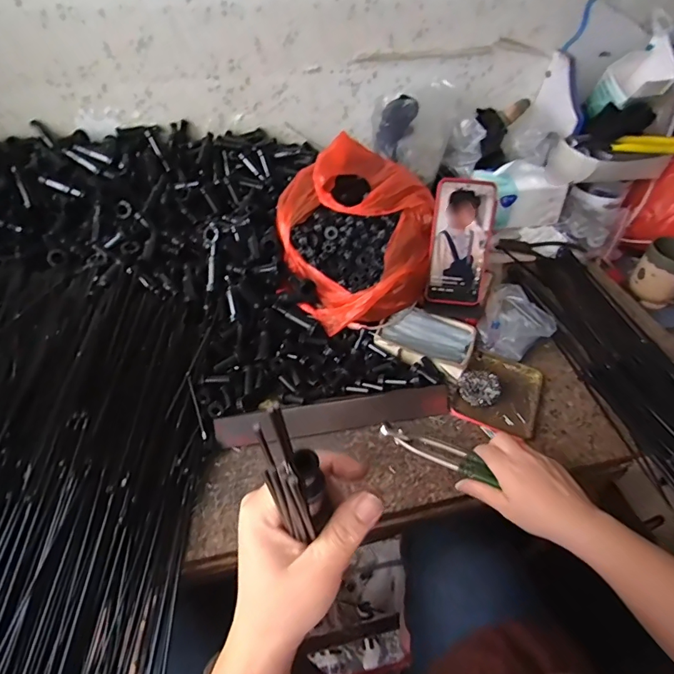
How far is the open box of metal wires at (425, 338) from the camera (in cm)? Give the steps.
Opposite edges: (378, 328), (470, 358)
Actual span across the view ≈ 13.4 cm
Span in the image = √((470 - 378)² + (358 - 328)²) = 97 px
Focal length ≈ 450 px
Depth = focal length · actual span / span in the image = 450 · 13.4 / 97 = 62.2 cm
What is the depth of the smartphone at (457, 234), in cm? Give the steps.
Opposite edges: (468, 179), (455, 304)
Actual span across the view ≈ 17.2 cm
Span in the image = √((468 - 455)² + (304 - 179)²) = 126 px
Depth = focal length · actual span / span in the image = 450 · 17.2 / 126 = 61.4 cm
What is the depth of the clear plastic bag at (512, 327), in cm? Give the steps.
Opposite edges: (499, 285), (552, 335)
Actual span across the view ≈ 10.4 cm
Span in the image = √((552 - 499)² + (335 - 285)²) = 73 px
Depth = focal length · actual span / span in the image = 450 · 10.4 / 73 = 64.1 cm
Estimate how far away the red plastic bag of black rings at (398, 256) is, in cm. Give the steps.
Opposite edges: (340, 132), (340, 331)
Actual span across the view ≈ 27.8 cm
Span in the image = 331 - 132 = 199 px
Depth = focal length · actual span / span in the image = 450 · 27.8 / 199 = 62.9 cm
